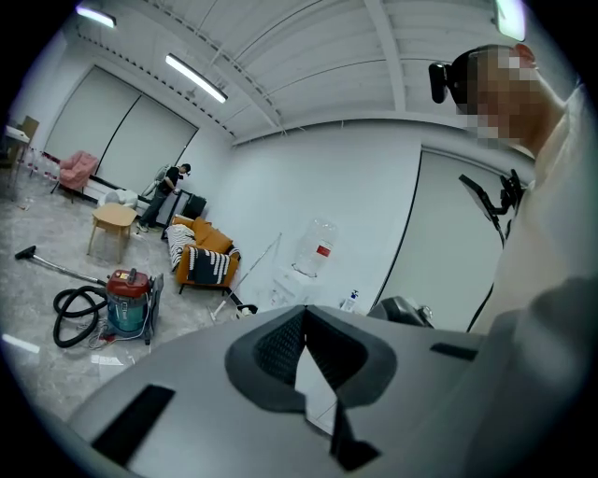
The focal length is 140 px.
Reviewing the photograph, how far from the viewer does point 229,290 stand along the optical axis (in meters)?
1.78

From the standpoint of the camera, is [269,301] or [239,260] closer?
[269,301]

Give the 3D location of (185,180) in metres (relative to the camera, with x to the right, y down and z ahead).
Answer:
(-2.764, -1.388, 2.661)

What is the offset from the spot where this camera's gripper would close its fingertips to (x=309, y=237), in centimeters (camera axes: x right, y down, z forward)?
(5.1, -6.5, 99.4)

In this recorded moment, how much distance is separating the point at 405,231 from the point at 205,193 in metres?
3.99

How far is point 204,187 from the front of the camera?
2981 mm

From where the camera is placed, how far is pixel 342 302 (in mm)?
1058

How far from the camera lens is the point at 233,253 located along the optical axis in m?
1.74

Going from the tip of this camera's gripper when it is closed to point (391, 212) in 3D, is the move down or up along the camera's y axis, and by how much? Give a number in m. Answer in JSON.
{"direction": "up", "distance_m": 0.272}

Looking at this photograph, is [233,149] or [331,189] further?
[233,149]

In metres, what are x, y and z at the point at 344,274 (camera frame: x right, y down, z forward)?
(0.342, 0.293, 1.111)

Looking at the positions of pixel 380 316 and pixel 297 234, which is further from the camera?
pixel 297 234

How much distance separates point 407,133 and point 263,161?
212.8cm

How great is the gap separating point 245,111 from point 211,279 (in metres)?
2.98

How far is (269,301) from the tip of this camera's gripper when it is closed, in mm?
1093

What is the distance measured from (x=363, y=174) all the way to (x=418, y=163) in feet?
1.73

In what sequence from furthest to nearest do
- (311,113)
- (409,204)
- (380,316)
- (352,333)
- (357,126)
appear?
(311,113)
(357,126)
(409,204)
(380,316)
(352,333)

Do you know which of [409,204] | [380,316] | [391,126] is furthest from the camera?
[391,126]

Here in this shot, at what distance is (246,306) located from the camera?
1382 millimetres

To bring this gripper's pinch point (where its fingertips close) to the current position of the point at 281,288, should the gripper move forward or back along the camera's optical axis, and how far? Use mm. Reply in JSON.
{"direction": "forward", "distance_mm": 911}

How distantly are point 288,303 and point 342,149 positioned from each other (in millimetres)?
1670

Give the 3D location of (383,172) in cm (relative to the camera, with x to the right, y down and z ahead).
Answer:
(75.7, -62.5, 114.6)

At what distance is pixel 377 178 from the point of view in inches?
45.64

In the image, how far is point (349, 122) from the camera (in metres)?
1.50

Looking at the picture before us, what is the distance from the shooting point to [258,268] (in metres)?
1.61

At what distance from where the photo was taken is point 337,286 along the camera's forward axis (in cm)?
111.2

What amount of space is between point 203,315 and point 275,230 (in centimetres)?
120.9
